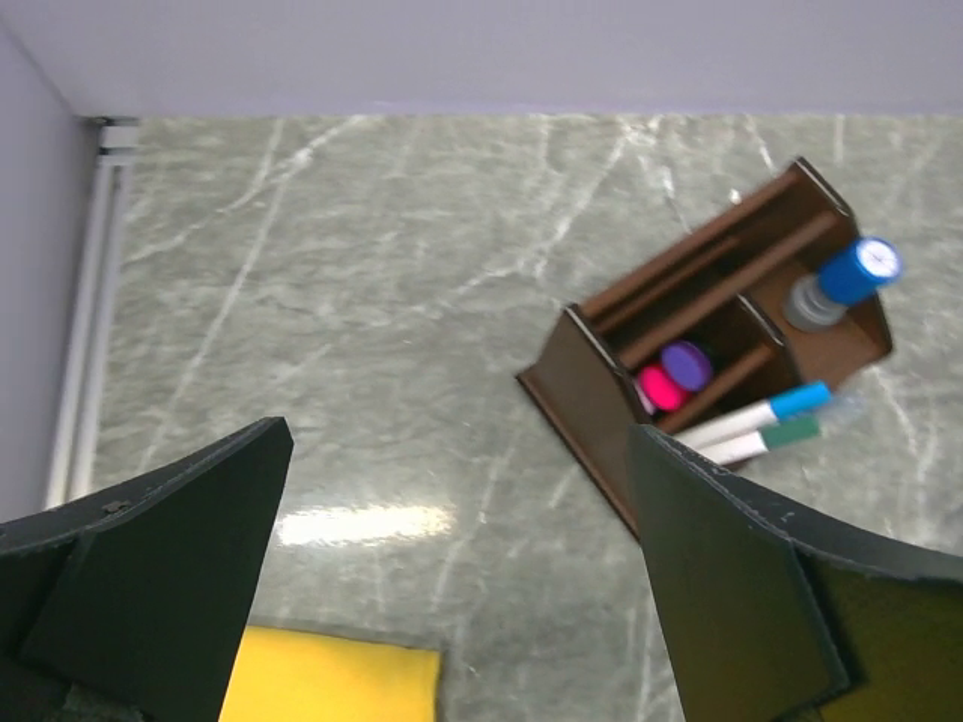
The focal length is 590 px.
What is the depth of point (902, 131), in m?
0.545
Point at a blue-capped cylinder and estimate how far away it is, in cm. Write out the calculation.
Position in the image: (858, 271)
Opposite edges: (844, 250), (873, 292)
Size in the image = √((873 - 844)² + (292 - 250)²) = 51 px
Physical size ≈ 2.8 cm
Depth = focal length · physical size / size in the image = 590 · 2.8 / 51 = 32.4 cm
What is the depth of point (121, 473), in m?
0.394
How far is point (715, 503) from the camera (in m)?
0.093
